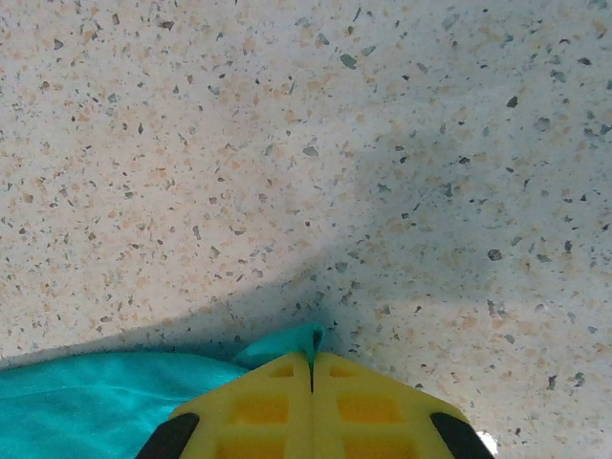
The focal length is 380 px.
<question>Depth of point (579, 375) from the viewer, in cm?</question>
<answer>10.0 cm.</answer>
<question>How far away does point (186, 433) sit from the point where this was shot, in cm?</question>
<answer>5.9 cm.</answer>
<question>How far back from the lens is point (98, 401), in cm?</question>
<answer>13.4 cm.</answer>
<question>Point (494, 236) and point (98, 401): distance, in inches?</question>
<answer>5.7 in.</answer>
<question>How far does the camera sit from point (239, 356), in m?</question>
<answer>0.122 m.</answer>
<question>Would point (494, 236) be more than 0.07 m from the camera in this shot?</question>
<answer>Yes.</answer>
